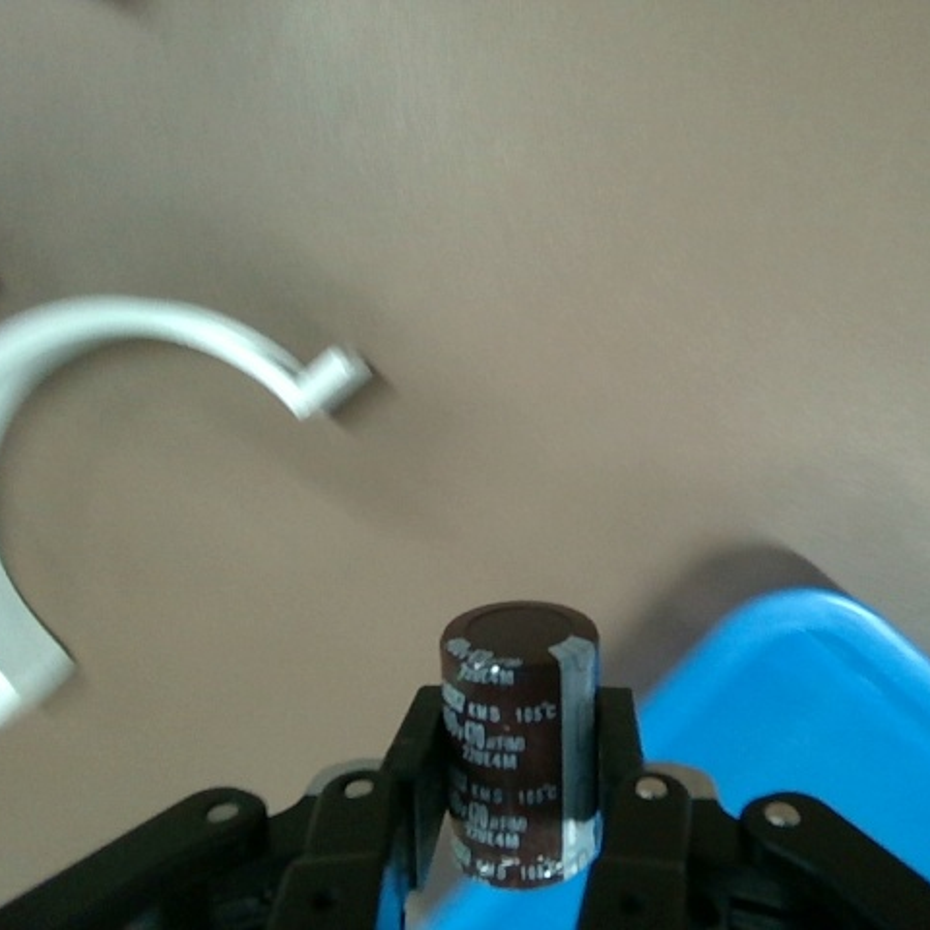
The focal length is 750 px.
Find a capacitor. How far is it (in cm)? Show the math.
Pixel: (520, 744)
Opposite edges: (520, 603), (520, 888)
Span in the image = 888 - 603 = 285 px
Real span ≈ 5.1 cm
Distance from the camera = focal length × real span / span in the image = 750 × 5.1 / 285 = 13.4 cm
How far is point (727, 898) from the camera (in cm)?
10.6
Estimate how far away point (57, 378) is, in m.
0.276
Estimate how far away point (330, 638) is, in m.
0.293
